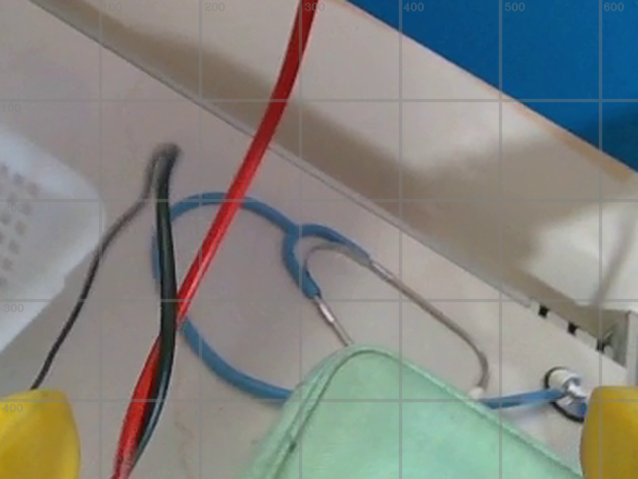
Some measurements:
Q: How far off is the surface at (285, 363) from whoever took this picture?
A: 487 mm
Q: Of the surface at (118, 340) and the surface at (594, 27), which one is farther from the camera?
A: the surface at (594, 27)
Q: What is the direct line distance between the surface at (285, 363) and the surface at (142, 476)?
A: 122 mm
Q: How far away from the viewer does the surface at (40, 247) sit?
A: 396 mm
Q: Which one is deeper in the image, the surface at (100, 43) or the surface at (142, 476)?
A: the surface at (100, 43)
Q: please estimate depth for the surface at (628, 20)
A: 528 mm
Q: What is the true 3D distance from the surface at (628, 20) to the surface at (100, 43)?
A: 466 mm
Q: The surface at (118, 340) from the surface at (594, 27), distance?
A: 424 mm
